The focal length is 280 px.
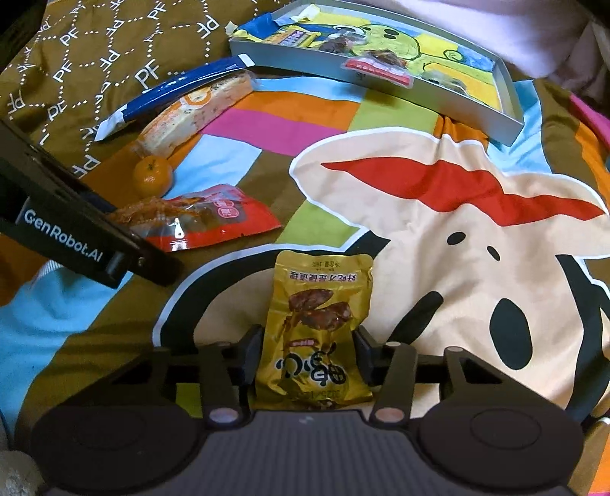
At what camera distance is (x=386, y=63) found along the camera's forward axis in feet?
0.715

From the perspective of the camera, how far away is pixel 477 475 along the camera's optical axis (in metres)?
0.033

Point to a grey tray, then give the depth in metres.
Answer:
(468, 115), 0.224 metres

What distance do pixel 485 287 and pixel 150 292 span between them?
20.0cm

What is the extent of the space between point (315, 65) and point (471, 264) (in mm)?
251

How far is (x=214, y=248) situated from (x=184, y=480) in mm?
149

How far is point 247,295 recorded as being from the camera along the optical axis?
0.165 meters

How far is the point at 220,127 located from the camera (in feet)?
0.783

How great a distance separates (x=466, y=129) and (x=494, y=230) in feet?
0.407

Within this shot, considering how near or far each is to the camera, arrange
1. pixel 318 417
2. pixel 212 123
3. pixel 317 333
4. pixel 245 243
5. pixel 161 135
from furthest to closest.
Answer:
pixel 212 123 > pixel 161 135 > pixel 245 243 > pixel 317 333 > pixel 318 417

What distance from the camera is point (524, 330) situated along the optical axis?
127mm

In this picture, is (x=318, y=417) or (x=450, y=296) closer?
(x=318, y=417)

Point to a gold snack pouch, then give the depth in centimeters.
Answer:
(317, 328), 13.3 centimeters

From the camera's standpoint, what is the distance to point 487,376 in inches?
2.66

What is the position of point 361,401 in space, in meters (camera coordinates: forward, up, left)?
(0.116, -0.062, -0.025)

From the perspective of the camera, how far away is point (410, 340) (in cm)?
13.8

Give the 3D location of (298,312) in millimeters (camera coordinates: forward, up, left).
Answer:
(138, -23, 4)

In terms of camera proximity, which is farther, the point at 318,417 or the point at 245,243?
the point at 245,243

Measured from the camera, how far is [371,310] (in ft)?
0.525
